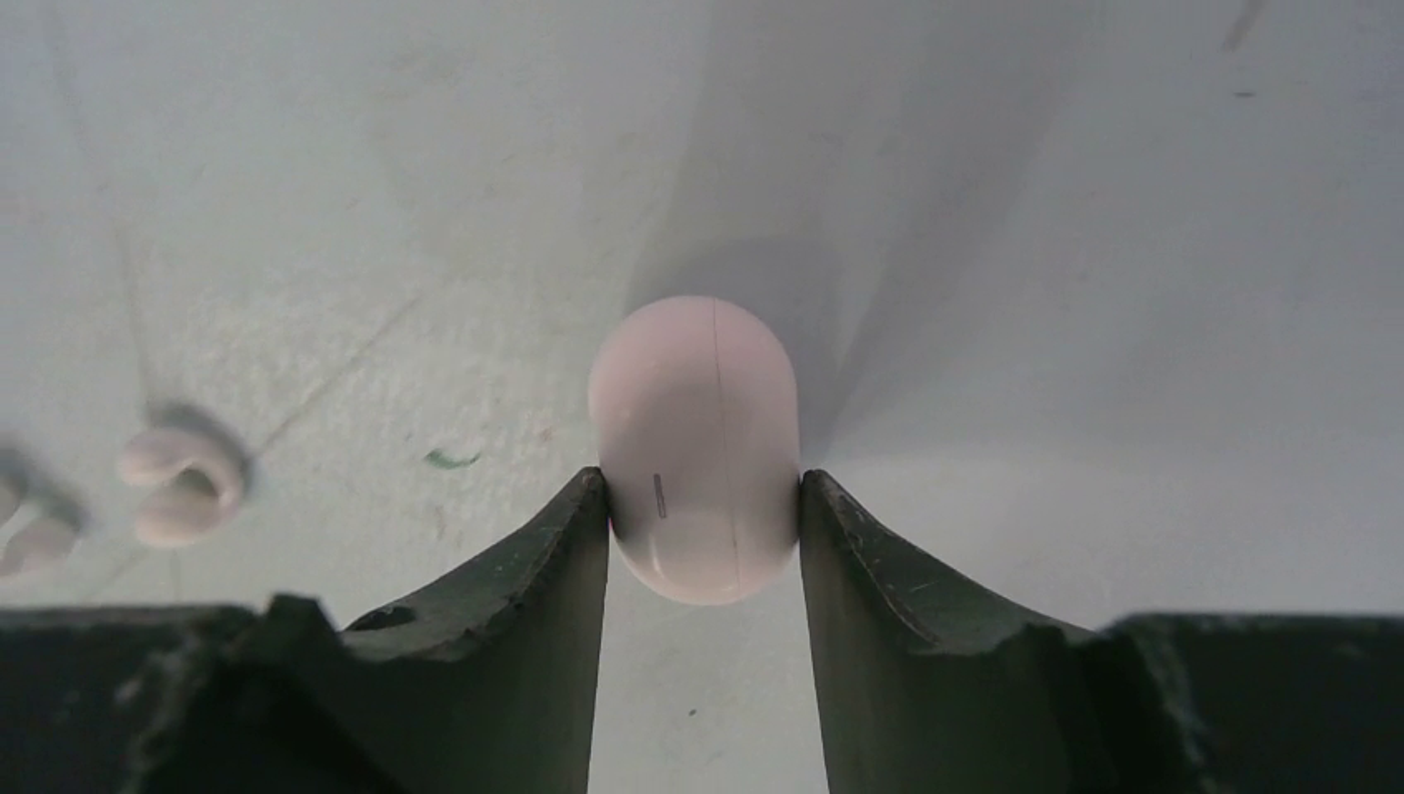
I'm curious how wide the white pod at (694, 401) is.
[A] 39 millimetres
[B] 55 millimetres
[C] 27 millimetres
[A] 39 millimetres

What's the camera depth reading for the white pod at (694, 401)?
[A] 266 millimetres
[B] 92 millimetres
[C] 187 millimetres
[D] 131 millimetres
[D] 131 millimetres

What does the white pod at (694, 401) measure lengthwise?
[A] 29 millimetres
[B] 62 millimetres
[B] 62 millimetres

